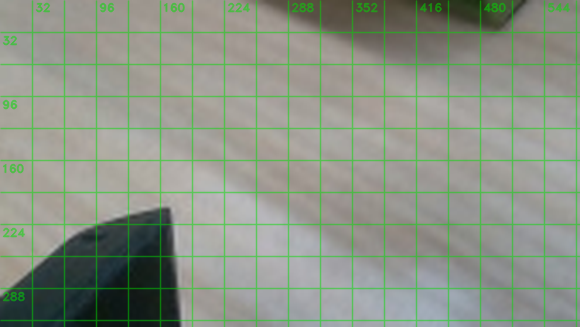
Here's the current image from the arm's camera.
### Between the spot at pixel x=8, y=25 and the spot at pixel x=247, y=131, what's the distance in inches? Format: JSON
{"result_in": 3.1}

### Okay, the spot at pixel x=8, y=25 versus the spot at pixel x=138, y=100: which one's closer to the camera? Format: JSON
{"result": "spot at pixel x=138, y=100"}

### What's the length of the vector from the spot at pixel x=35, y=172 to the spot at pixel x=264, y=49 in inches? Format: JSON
{"result_in": 2.2}

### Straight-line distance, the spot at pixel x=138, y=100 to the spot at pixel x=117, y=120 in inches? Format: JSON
{"result_in": 0.3}

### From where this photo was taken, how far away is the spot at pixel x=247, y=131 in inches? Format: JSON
{"result_in": 6.3}

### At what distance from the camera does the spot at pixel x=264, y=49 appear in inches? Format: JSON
{"result_in": 6.9}

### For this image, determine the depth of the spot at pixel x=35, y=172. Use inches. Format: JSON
{"result_in": 6.5}

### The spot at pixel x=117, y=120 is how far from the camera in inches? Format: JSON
{"result_in": 6.7}

